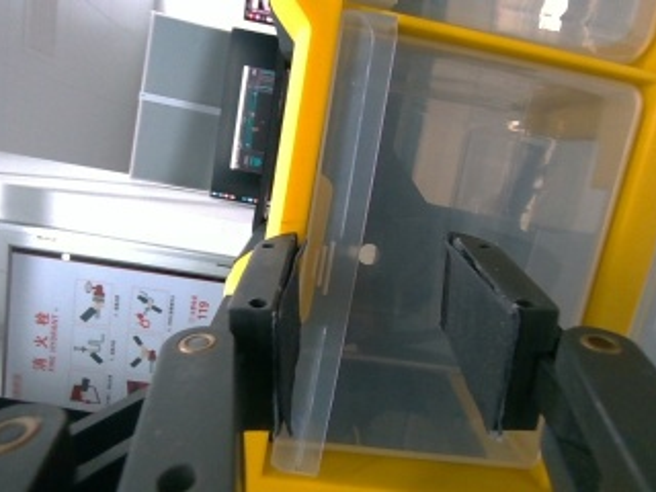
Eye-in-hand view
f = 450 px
Estimate, in the real 3D scene, the distance from the spot at pixel (144, 160) to the spot at pixel (119, 48). Answer in m. Number only. Answer: 1.19
Which one is more in the foreground, the spot at pixel (119, 48) or the spot at pixel (156, 140)? Answer: spot at pixel (156, 140)
How far is the spot at pixel (165, 78) beyond the spot at pixel (212, 376) as seen from the camera (m)? Number only. Answer: 1.57
So how far is the spot at pixel (212, 376) from the spot at pixel (288, 232) (m)? Number only. Answer: 0.04
how far the spot at pixel (382, 447) from the spot at pixel (165, 78)
Answer in m. Number only. Answer: 1.76
